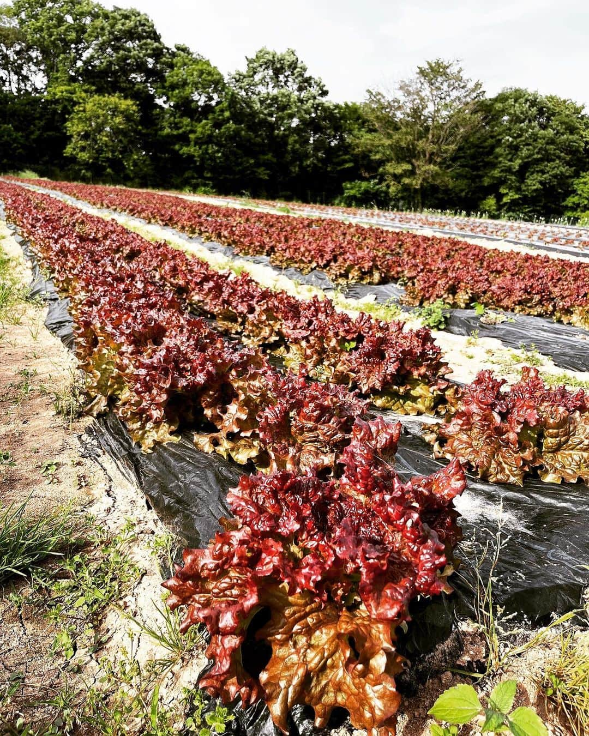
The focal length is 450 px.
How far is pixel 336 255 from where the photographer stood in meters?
9.20

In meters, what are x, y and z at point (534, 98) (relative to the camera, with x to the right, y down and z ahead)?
(20.17, -22.60, 37.62)

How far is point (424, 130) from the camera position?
3625cm

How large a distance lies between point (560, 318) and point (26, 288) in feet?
28.1

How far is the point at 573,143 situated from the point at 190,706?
44302 millimetres

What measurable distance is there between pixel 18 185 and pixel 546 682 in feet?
104

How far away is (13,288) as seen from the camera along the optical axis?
736 cm

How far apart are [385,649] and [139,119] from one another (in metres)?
44.6

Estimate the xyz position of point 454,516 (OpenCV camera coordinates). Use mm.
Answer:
(703, 655, 1974)

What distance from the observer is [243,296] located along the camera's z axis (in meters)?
5.59

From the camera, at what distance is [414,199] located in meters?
39.1

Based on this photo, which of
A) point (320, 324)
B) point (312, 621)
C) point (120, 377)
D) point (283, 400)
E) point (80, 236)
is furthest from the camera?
point (80, 236)

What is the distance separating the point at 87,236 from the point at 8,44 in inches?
1866

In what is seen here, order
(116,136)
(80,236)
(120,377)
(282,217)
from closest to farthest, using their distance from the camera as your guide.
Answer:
(120,377) → (80,236) → (282,217) → (116,136)

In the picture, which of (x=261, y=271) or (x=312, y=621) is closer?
(x=312, y=621)

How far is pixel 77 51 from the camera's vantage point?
133 ft

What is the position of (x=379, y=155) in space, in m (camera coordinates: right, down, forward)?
(7.01, -17.45, 36.81)

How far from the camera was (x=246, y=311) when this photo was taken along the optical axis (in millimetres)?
5457

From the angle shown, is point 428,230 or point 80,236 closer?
point 80,236

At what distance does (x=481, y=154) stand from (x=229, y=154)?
69.9ft

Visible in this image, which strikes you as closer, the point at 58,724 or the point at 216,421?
the point at 58,724

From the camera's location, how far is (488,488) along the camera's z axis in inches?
109

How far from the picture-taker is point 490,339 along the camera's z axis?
21.3 ft
